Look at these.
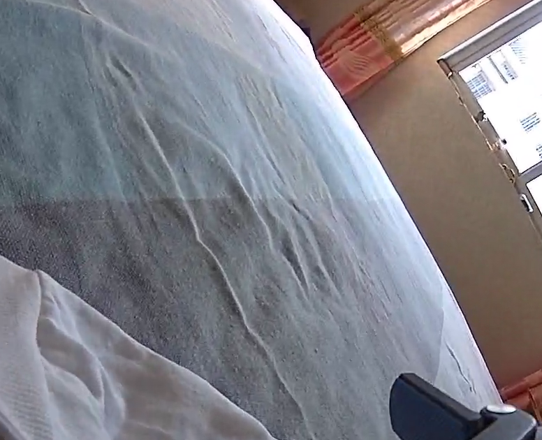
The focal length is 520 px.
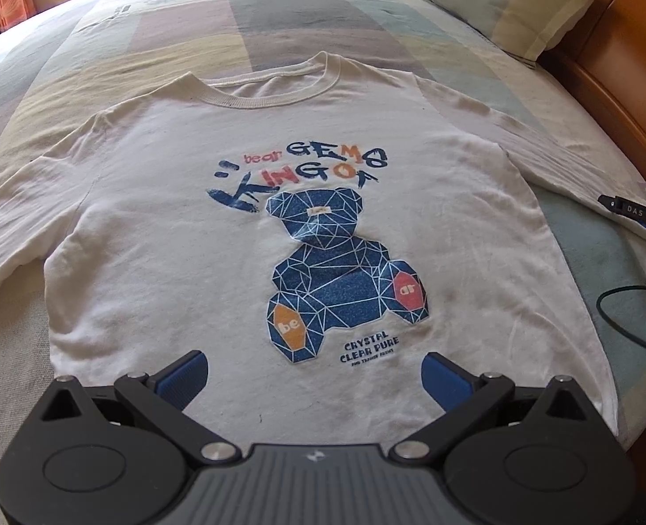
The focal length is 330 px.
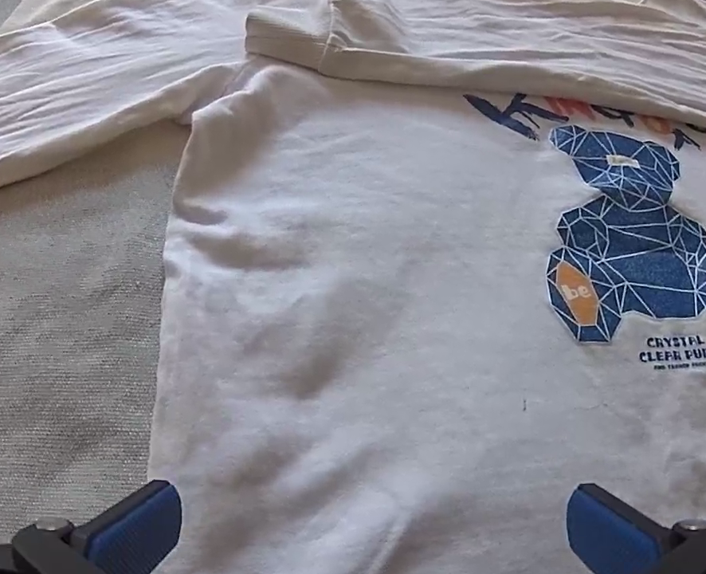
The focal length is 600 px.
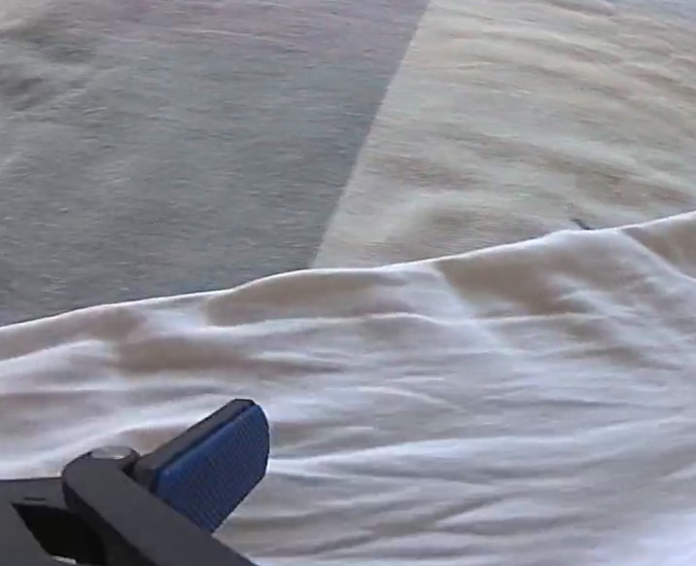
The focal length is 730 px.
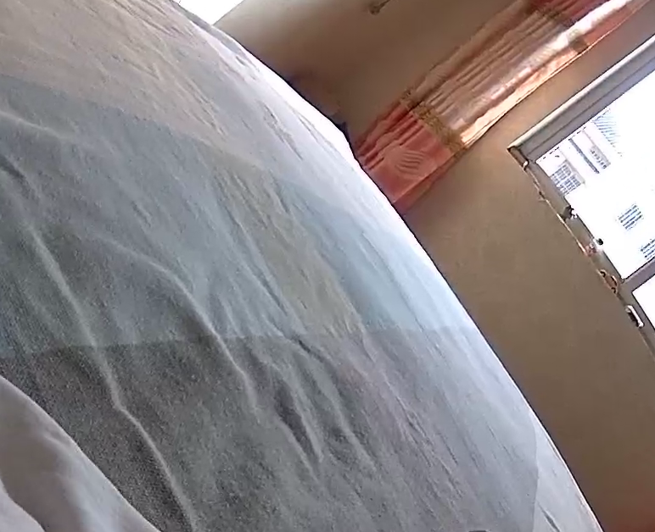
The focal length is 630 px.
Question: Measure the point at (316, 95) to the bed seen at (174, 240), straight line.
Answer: Around 2.23 m

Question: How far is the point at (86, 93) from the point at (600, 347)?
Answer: Around 2.31 m

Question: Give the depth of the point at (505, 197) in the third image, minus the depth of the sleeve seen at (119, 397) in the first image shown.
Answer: 0.10 m

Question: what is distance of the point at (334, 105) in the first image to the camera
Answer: Around 1.08 m

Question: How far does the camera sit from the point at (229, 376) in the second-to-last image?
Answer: Around 0.21 m

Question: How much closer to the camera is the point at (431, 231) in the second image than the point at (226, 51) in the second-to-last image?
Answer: 0.09 m

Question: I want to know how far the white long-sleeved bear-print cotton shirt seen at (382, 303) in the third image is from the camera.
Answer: Around 0.22 m

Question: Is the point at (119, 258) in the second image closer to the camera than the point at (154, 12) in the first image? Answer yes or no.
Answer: Yes

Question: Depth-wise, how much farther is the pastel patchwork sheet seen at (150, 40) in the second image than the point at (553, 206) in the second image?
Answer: Around 0.07 m

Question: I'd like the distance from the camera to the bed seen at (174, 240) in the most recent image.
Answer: Around 0.32 m

